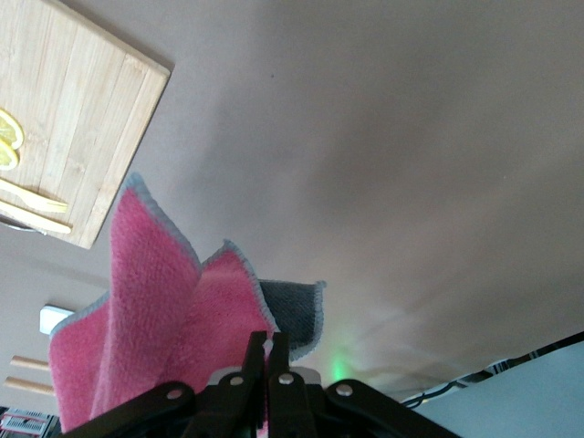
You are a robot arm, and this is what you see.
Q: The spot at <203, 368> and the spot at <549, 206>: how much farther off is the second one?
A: 12.1 inches.
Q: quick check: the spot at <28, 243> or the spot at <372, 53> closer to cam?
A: The spot at <372, 53>.
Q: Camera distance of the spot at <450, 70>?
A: 13.8 inches.
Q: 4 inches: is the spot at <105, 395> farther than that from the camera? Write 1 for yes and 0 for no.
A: 1
